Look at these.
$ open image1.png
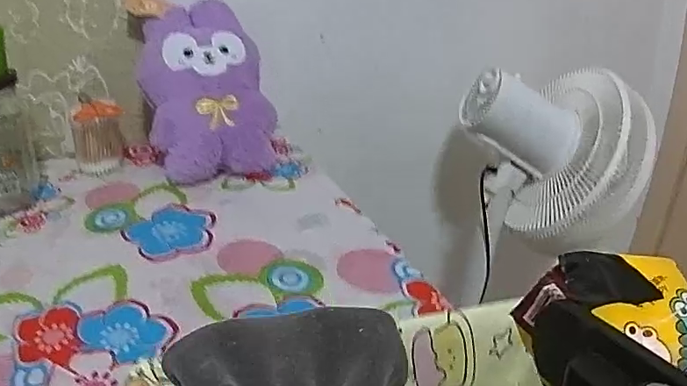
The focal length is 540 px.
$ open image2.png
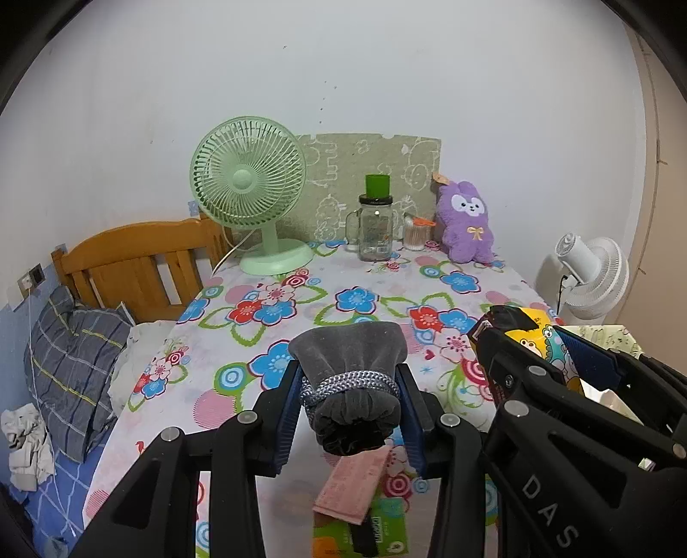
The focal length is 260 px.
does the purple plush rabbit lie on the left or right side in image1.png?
Left.
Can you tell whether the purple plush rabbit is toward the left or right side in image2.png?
Right.
